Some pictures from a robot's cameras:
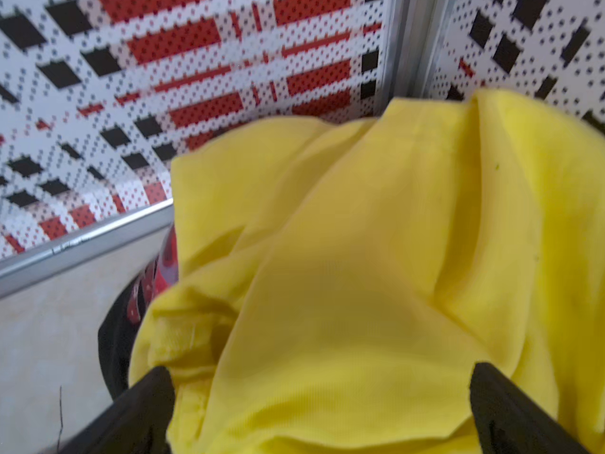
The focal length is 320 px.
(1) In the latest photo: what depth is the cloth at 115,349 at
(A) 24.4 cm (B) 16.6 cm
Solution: A
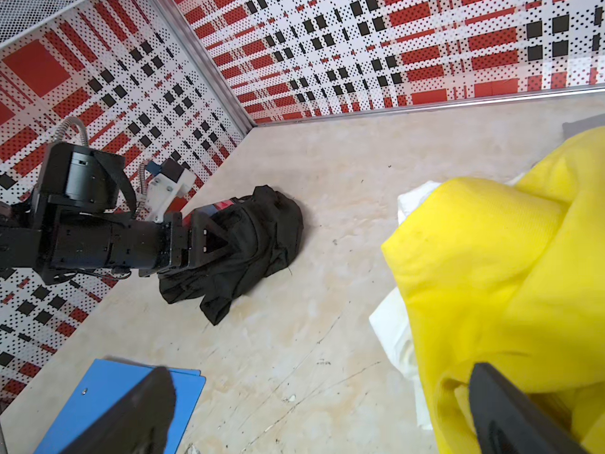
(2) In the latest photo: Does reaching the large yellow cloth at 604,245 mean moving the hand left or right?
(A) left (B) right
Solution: B
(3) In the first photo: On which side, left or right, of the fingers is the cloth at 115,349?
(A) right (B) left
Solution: B
